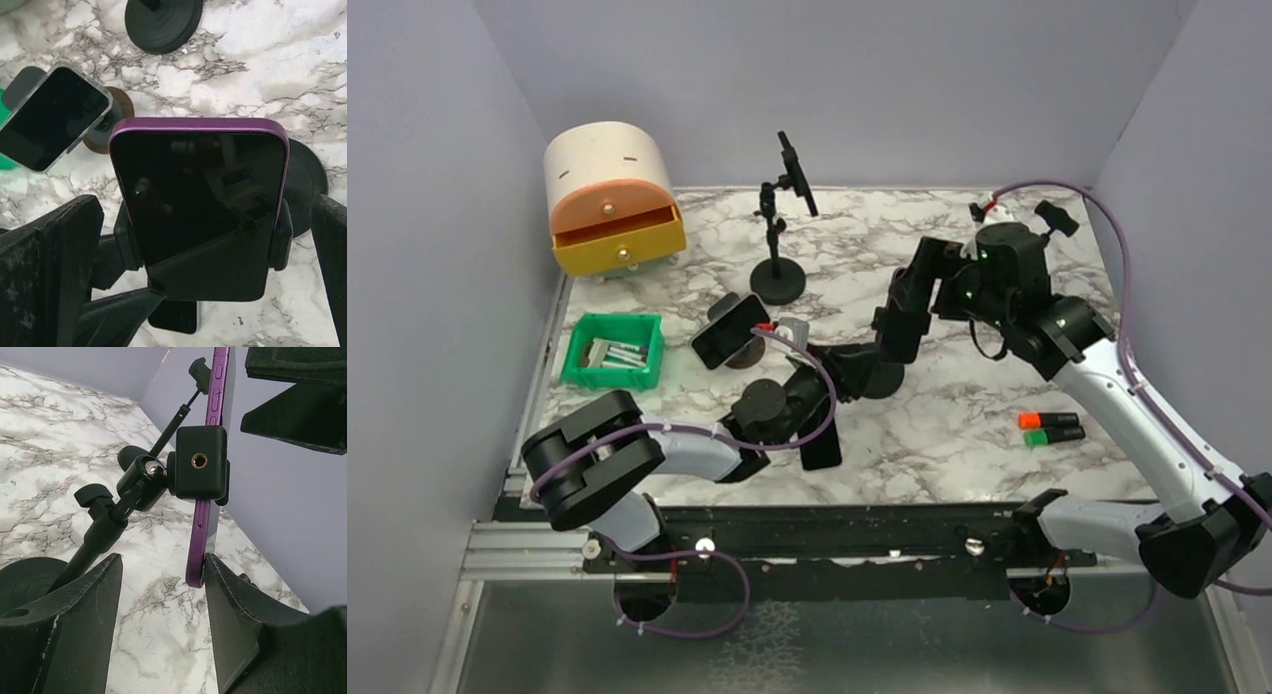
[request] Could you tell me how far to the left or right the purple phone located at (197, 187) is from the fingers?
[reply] About 3mm left.
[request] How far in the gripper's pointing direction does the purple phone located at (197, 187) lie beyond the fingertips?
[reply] Roughly 10mm.
